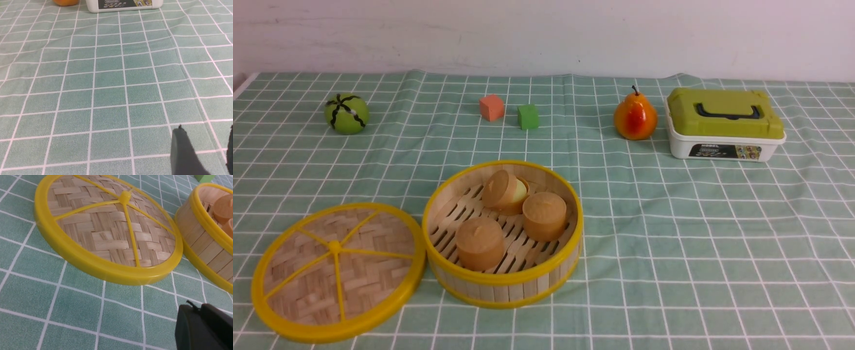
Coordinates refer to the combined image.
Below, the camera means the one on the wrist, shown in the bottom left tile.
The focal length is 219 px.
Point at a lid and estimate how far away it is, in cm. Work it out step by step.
Position in the image: (109, 230)
Edge pixels: (35, 192), (178, 263)
Apparent size = √((178 − 35)² + (263 − 192)²) = 160 px
Real size ≈ 20.4 cm
Depth = focal length × real size ÷ apparent size = 219 × 20.4 ÷ 160 = 27.9 cm
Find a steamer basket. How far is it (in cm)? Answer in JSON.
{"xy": [211, 253], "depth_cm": 31.1}
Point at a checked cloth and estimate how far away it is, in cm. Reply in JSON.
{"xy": [15, 292], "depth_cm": 19.5}
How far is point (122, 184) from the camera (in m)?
0.356
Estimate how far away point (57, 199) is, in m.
0.271
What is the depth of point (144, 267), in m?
0.259
